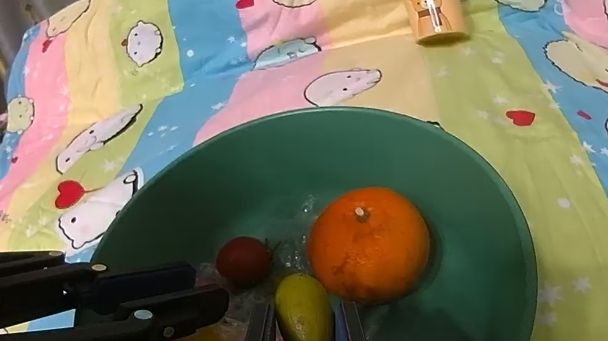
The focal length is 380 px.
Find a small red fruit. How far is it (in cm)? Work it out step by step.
Position in the image: (242, 260)
Opposite edges: (224, 245), (267, 277)
Span in the image = sqrt((267 - 224)**2 + (277 - 245)**2) = 54 px
True span ~ 3.4 cm
Distance from the camera = focal length * true span / span in the image = 380 * 3.4 / 54 = 23.9 cm
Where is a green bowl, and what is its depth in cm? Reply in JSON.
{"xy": [466, 324], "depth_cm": 17.4}
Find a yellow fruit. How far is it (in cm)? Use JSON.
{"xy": [304, 312], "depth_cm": 11.6}
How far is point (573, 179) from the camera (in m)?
0.23
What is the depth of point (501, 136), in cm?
27.4
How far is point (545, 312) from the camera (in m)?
0.17
